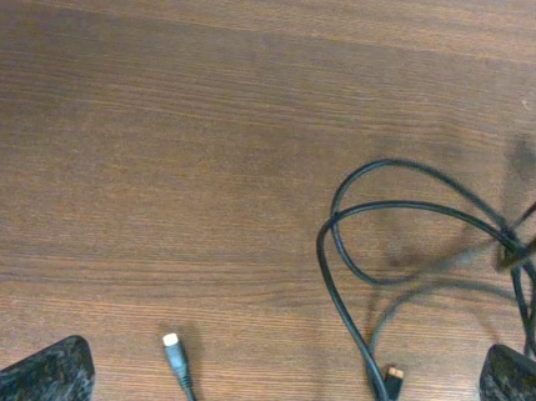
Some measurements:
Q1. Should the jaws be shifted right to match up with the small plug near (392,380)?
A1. Yep

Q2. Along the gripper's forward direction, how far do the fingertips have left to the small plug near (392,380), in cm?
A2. 18.1

